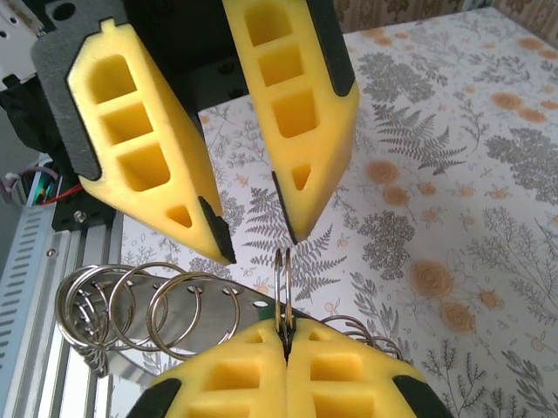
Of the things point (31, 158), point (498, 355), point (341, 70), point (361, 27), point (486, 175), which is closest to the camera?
point (341, 70)

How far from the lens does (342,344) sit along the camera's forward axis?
0.075 metres

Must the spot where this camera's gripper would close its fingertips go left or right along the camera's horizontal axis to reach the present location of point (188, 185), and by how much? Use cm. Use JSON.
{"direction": "left", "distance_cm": 2.4}

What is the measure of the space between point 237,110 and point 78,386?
15.70 inches

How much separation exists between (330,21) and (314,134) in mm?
28

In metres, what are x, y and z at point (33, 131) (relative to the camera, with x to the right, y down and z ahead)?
(-0.253, -0.079, 0.344)

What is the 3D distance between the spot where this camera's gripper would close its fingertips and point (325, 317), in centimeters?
23.7

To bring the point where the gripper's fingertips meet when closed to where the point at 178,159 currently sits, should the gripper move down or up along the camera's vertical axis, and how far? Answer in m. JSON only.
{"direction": "up", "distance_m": 0.048}

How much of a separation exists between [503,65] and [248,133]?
0.427 meters

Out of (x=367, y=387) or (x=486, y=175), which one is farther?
(x=486, y=175)

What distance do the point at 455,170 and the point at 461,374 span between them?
9.37 inches

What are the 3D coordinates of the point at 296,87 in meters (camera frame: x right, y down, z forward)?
(0.004, -0.029, 0.082)

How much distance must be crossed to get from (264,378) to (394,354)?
0.268 m

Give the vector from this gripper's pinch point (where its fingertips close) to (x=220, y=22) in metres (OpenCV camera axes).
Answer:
(-0.021, -0.097, 0.018)

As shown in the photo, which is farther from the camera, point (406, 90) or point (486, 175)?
point (406, 90)

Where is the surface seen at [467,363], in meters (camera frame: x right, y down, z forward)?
(0.157, 0.130, 0.283)

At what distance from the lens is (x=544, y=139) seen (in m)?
0.435

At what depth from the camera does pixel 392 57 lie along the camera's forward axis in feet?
1.912

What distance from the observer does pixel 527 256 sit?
1.109 feet

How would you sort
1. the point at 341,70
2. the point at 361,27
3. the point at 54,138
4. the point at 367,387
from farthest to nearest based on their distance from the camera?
1. the point at 361,27
2. the point at 54,138
3. the point at 341,70
4. the point at 367,387

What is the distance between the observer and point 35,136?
348 mm

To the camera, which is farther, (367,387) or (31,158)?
(31,158)

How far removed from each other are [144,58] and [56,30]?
2.6cm

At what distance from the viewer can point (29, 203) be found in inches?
17.32

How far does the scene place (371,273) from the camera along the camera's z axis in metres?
0.341

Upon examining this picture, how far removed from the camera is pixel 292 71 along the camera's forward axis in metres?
0.089

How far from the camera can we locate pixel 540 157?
1.369 feet
